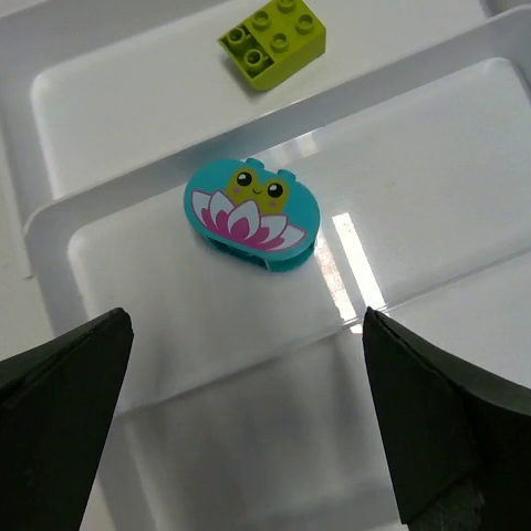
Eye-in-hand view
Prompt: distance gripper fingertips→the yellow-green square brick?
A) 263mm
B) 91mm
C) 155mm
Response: C)

